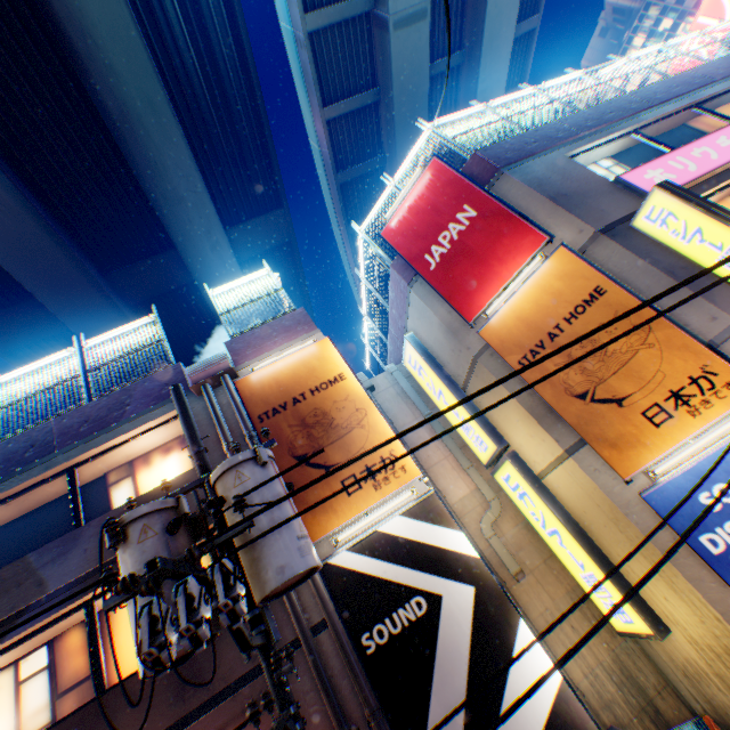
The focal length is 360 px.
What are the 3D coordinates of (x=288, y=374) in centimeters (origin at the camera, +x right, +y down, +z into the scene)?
(-192, 24, 911)

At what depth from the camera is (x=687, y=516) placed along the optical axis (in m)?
6.45

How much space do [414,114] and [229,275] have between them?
13.6m

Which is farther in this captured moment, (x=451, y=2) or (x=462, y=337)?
(x=451, y=2)

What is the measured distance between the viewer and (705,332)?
21.8 feet

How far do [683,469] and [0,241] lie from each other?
931 inches

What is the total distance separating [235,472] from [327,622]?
11.7ft

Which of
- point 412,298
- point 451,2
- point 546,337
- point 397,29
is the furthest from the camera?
point 451,2

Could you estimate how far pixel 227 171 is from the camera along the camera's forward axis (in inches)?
765

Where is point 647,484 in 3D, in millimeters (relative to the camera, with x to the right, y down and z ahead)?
(5420, 2288, 7008)

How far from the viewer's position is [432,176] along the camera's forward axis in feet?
34.0

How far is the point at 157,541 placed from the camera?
4.15 m

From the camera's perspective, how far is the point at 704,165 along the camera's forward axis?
8.82 meters

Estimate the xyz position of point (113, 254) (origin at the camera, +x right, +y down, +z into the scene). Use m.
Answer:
(-13.33, -5.83, 19.34)

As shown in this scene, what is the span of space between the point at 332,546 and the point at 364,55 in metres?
21.3

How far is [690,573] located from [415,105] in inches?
851

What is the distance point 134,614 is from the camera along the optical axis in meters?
3.82

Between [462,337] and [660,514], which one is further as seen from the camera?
[462,337]

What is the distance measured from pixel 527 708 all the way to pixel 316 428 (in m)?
5.89

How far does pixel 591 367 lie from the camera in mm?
7559

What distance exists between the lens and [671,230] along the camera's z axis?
729 cm

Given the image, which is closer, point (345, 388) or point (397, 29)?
point (345, 388)

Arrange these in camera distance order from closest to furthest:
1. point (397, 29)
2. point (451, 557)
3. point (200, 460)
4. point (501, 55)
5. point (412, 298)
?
point (200, 460) → point (451, 557) → point (412, 298) → point (397, 29) → point (501, 55)
